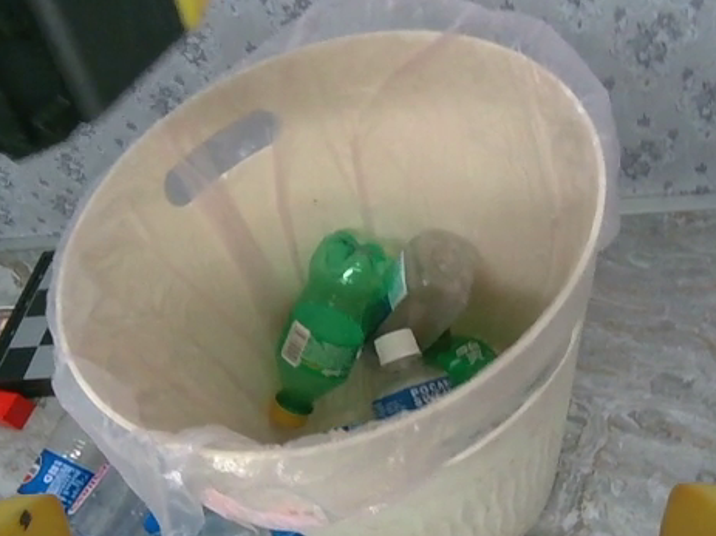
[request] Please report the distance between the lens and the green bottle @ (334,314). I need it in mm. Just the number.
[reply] 444
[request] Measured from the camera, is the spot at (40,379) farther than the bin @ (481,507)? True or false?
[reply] True.
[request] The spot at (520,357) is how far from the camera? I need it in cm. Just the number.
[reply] 20.6
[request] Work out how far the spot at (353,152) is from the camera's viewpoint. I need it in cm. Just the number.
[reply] 42.0
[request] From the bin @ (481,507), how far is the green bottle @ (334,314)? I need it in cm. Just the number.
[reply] 18.0
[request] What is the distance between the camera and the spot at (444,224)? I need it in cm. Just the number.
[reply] 45.0
